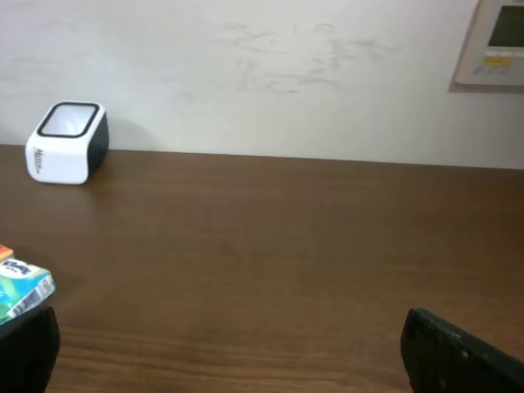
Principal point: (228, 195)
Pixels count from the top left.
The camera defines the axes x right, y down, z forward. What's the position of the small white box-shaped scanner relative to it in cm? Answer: [-22.2, -7.7, 49.7]
